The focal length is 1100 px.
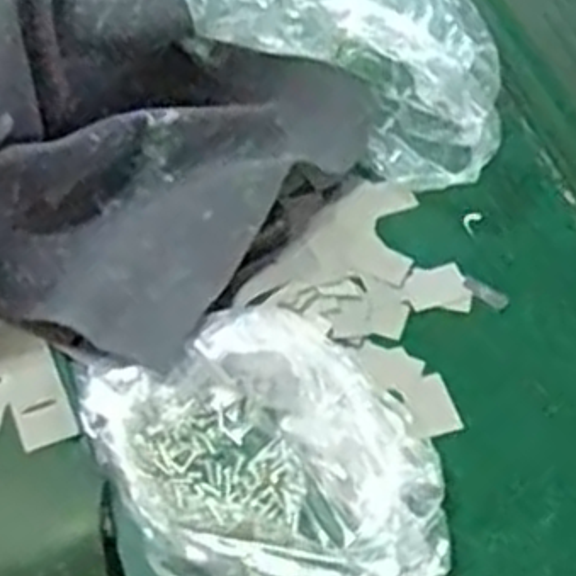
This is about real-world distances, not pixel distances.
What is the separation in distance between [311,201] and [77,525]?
221mm

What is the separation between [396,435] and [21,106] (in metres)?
0.24

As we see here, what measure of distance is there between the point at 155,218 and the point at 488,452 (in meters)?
0.20

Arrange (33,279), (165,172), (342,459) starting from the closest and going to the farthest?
(342,459)
(33,279)
(165,172)

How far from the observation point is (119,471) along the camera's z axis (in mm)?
490

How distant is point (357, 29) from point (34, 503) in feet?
0.94

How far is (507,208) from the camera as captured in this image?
1.981 feet

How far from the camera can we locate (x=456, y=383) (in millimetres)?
535

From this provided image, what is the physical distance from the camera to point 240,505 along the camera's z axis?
0.49m

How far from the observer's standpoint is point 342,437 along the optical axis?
48.6cm

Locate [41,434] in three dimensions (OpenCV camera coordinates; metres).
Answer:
(-0.111, 0.066, 0.499)

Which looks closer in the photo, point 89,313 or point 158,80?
point 89,313

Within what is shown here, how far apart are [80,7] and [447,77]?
0.663ft

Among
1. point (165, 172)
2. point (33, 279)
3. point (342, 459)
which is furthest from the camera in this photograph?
point (165, 172)

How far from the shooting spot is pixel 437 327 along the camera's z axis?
55.6 centimetres

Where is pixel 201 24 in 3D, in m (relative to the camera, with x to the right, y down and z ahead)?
(-0.049, -0.151, 0.636)

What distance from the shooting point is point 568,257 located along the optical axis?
0.58 metres

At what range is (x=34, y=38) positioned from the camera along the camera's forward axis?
522 mm

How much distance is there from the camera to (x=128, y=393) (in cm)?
50.8

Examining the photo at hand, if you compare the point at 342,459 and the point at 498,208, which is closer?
the point at 342,459

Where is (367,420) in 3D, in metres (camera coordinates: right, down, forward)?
(0.036, 0.059, 0.483)

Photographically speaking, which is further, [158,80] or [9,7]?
[158,80]
